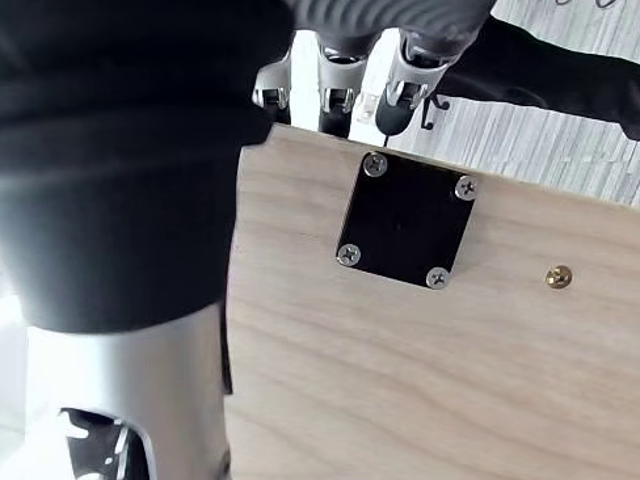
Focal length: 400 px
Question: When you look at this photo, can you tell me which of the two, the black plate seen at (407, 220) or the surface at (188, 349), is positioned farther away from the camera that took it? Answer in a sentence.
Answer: The black plate seen at (407, 220) is farther.

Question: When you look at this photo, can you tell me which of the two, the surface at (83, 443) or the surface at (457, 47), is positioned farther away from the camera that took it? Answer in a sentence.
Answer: The surface at (457, 47) is farther.

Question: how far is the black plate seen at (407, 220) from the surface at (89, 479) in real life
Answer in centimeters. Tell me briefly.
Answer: Approximately 15.0 cm.

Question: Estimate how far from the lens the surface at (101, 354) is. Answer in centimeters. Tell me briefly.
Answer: About 6.6 cm from the camera.

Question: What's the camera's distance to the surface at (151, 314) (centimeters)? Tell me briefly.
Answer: About 6.7 cm.

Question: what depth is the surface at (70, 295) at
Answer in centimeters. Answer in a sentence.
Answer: That's 6.2 cm.

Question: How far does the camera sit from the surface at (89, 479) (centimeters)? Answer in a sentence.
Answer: That's 6.5 cm.

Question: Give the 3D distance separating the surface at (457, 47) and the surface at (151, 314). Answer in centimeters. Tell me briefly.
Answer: 11.9 cm or so.

